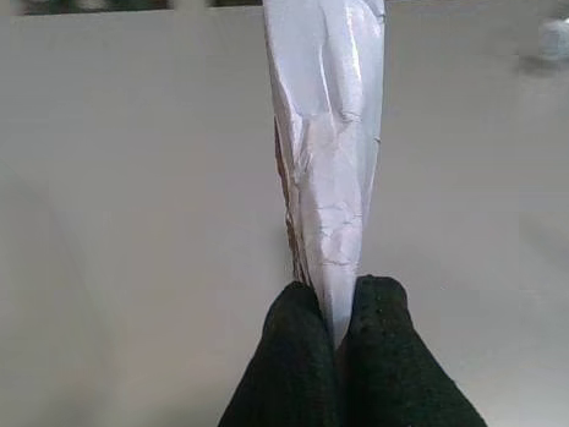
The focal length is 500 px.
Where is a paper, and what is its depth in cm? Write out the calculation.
Pixel: (323, 20)
Endpoints: (279, 162), (376, 162)
Size in the image = 376 − 279 = 97 px
Physical size ≈ 1.8 cm
Depth = focal length × physical size / size in the image = 500 × 1.8 / 97 = 9.3 cm
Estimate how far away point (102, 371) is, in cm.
17.7
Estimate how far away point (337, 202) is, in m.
0.087
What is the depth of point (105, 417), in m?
0.164
